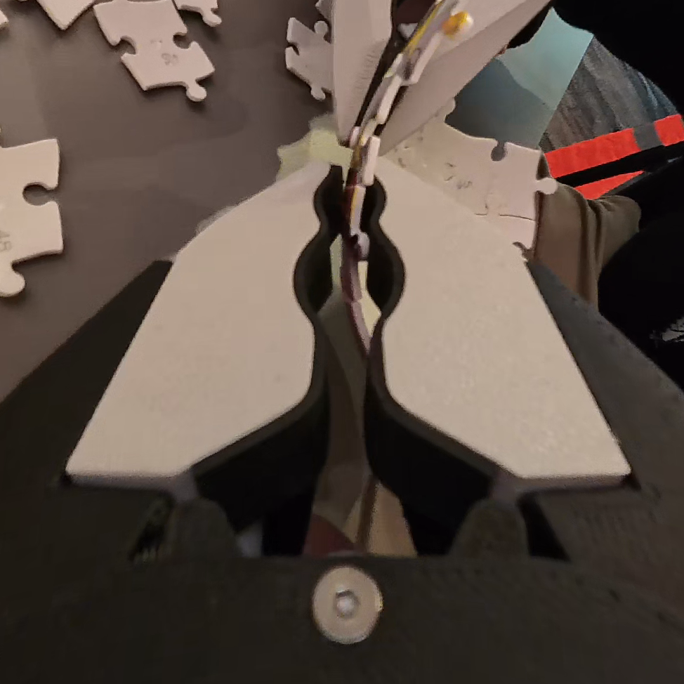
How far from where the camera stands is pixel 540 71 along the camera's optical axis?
0.357 m

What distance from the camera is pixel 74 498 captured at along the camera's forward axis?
0.220ft

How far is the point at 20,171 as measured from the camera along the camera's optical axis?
12.5 centimetres

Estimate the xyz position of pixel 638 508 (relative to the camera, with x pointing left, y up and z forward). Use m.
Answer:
(-0.031, -0.016, 0.065)

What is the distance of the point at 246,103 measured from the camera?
175mm

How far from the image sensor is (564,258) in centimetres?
36.3

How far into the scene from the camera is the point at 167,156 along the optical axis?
0.153 meters

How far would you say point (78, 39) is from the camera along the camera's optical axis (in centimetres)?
13.9

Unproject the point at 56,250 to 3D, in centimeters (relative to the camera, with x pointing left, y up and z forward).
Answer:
(6.5, 2.3, 12.8)

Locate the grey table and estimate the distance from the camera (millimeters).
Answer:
[187,179], 157 millimeters

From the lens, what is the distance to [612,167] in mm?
1000
